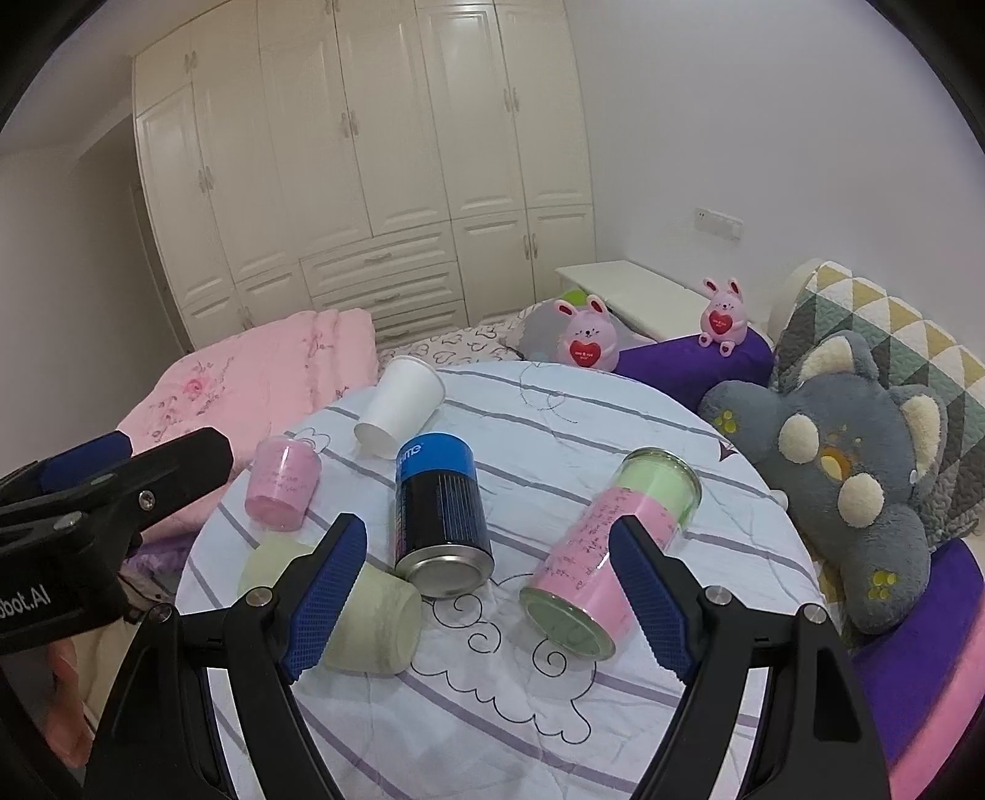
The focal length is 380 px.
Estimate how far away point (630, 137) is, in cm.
121.6
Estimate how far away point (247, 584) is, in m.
0.182
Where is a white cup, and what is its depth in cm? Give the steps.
Pixel: (408, 392)
Edges: (364, 449), (429, 365)
Apparent size = √((429 − 364)² + (449 − 365)²) = 106 px
Real size ≈ 10.5 cm
Depth = focal length × real size / apparent size = 380 × 10.5 / 106 = 37.6 cm
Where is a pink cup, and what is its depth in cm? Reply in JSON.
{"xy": [285, 471], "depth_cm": 29.6}
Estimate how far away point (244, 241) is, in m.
1.458
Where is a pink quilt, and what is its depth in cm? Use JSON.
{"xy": [254, 384], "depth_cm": 92.6}
